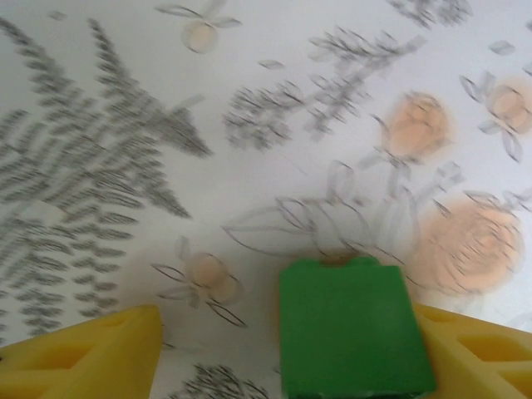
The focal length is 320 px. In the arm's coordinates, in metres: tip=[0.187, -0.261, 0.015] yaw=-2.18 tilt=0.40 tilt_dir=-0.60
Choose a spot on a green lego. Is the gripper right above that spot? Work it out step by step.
Green lego: pixel (352, 342)
Where the gripper would land: (275, 318)
Error right in the image ≈ 0.018 m
Error up in the image ≈ 0.002 m
Image right, in the arm's axes = (cos(yaw), sin(yaw)) = (cos(-2.18), sin(-2.18)) = (-0.572, -0.820)
Image up, in the arm's axes = (-sin(yaw), cos(yaw)) = (0.820, -0.572)
Move = error right · image right + error up · image up = 0.018 · (-0.572, -0.820) + 0.002 · (0.820, -0.572) = (-0.009, -0.016) m
Target = tip + move = (0.187, -0.261) + (-0.009, -0.016) = (0.178, -0.277) m
Distance to move = √((-0.009)² + (-0.016)²) = 0.018 m
Lined up (within 0.02 m)? 0.018 < 0.02, so yes
